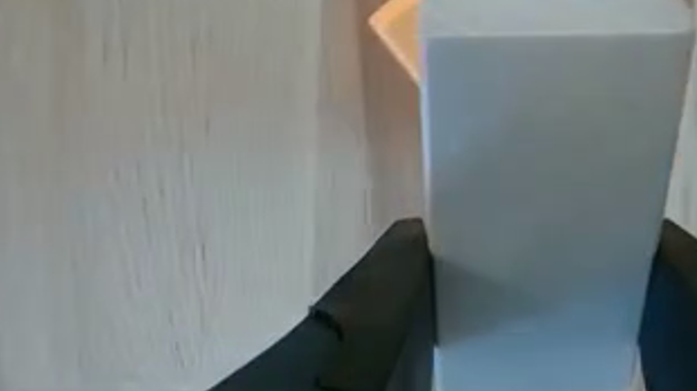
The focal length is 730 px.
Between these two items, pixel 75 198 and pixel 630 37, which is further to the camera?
pixel 75 198

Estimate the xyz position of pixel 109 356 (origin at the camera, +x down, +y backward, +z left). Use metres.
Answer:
(0.034, -0.170, 0.050)

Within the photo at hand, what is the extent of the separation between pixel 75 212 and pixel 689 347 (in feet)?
0.405

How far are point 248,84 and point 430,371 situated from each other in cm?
7.5

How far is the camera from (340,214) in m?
0.165

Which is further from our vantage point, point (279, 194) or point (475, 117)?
point (279, 194)

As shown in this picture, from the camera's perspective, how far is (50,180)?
6.12 inches

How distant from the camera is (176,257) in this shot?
0.164m

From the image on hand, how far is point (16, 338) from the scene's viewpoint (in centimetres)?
16.6

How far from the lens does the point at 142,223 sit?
160 millimetres

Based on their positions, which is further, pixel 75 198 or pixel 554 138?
pixel 75 198

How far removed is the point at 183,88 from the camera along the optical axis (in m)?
0.152

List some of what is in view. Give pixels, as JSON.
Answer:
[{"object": "orange block", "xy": [403, 19]}]

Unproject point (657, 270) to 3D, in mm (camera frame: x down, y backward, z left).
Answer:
(9, -87, -38)

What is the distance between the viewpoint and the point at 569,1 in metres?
0.077

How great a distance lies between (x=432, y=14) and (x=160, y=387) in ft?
0.407

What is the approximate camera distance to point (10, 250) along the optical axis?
15.9 cm

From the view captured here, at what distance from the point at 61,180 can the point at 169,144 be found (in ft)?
0.071
